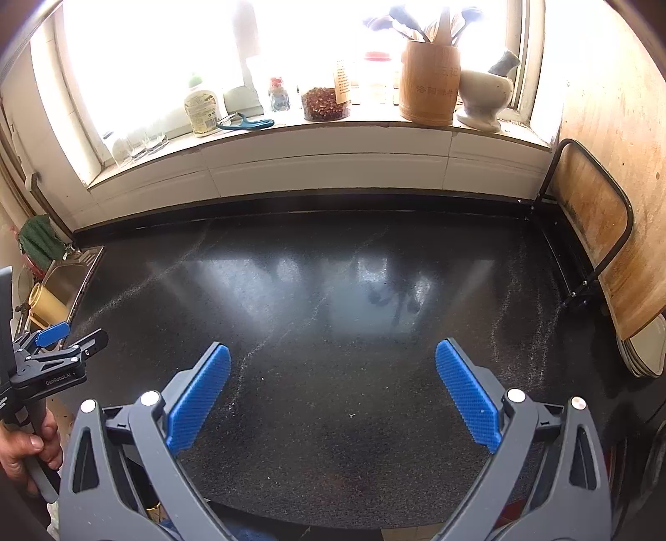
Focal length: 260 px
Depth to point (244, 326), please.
Approximately 0.36 m.

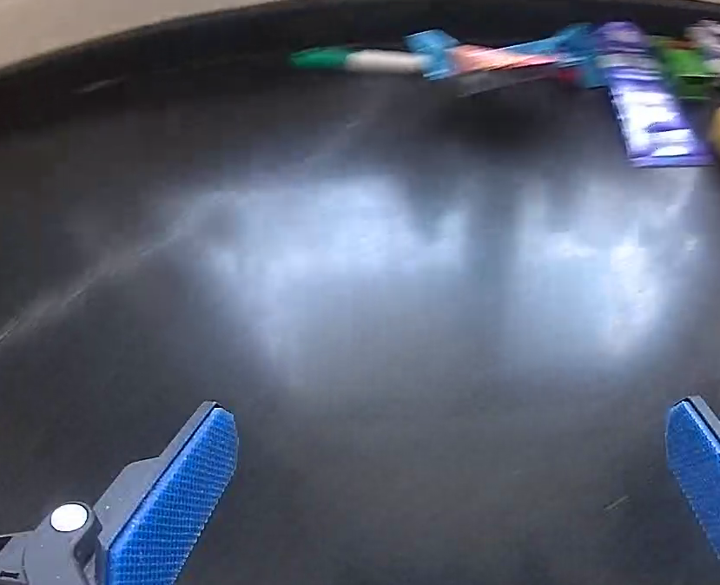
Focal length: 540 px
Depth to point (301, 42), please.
Approximately 0.39 m.

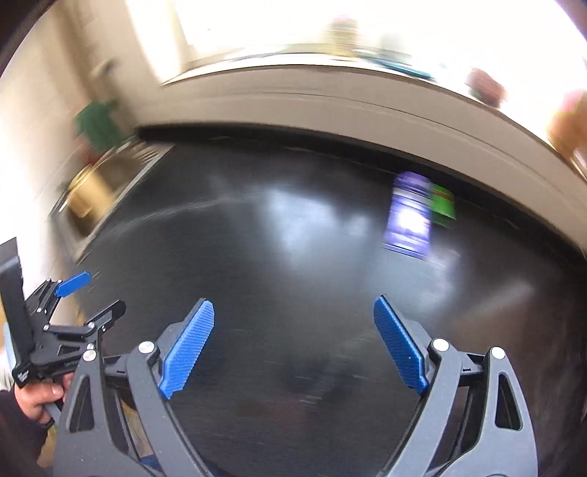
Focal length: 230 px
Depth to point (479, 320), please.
Approximately 0.21 m.

